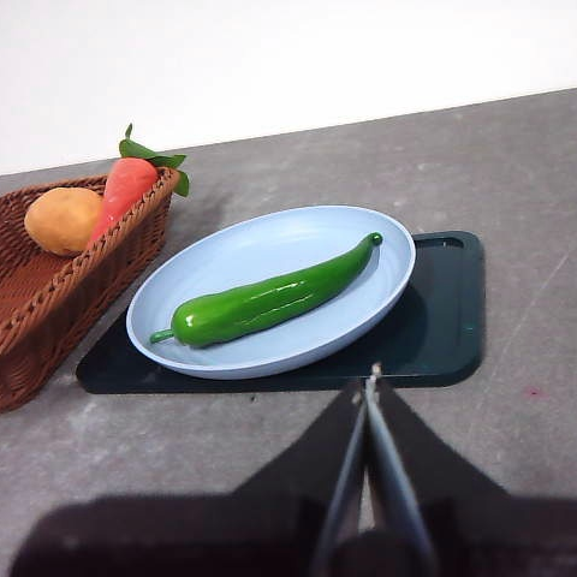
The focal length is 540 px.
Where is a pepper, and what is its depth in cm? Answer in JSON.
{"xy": [269, 297], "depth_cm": 35.0}
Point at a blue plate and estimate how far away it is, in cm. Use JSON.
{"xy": [225, 260], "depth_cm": 43.6}
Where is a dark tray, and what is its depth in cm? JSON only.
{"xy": [444, 314], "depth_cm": 34.4}
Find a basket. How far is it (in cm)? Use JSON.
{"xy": [25, 307], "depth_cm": 32.6}
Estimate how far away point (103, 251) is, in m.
0.39
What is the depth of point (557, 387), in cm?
28.0
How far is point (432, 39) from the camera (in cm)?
67.1
